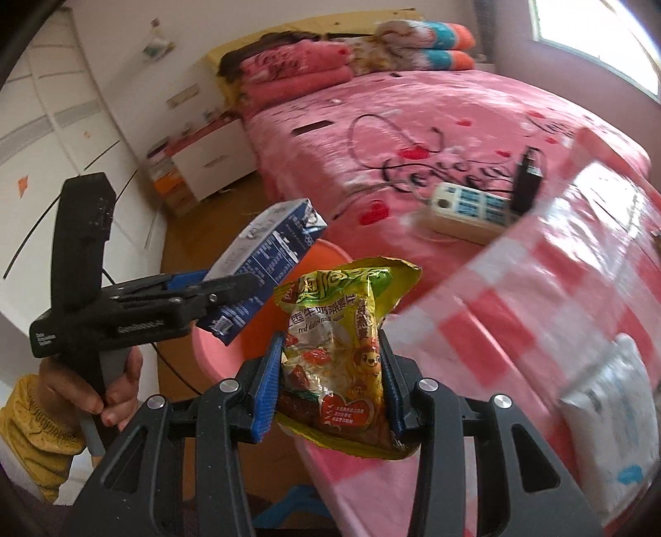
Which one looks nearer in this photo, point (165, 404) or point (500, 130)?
point (165, 404)

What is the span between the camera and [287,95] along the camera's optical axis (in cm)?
115.2

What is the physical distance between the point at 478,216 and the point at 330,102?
96.8 centimetres

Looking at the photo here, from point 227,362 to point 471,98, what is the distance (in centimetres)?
111.7

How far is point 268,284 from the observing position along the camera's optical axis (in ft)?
0.607

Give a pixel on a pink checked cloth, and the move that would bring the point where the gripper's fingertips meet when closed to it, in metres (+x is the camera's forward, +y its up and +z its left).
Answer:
(537, 289), offset (0.019, 0.024, -0.156)

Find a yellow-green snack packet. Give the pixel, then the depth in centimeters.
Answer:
(339, 347), 9.8 centimeters

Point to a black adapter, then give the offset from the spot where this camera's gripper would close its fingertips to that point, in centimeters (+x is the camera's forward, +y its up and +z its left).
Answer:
[526,184], offset (12.7, 15.7, -26.3)

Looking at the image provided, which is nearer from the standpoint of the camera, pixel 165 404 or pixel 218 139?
pixel 165 404

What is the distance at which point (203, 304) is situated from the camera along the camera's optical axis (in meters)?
0.138

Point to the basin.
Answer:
(219,355)

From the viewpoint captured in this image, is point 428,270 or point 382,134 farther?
point 382,134

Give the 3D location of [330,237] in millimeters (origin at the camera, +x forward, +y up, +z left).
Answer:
(443, 62, 4)

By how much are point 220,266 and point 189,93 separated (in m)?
1.943

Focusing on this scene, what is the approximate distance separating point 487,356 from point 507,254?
90mm

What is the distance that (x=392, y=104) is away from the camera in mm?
774

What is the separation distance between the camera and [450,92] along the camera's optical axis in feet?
2.567

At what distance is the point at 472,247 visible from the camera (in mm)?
300

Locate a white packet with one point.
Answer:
[612,413]

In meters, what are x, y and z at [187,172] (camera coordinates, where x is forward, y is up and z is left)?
(1.367, 0.656, 0.942)

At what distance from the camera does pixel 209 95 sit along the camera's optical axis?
1.360 meters

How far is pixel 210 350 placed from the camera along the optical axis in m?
0.273
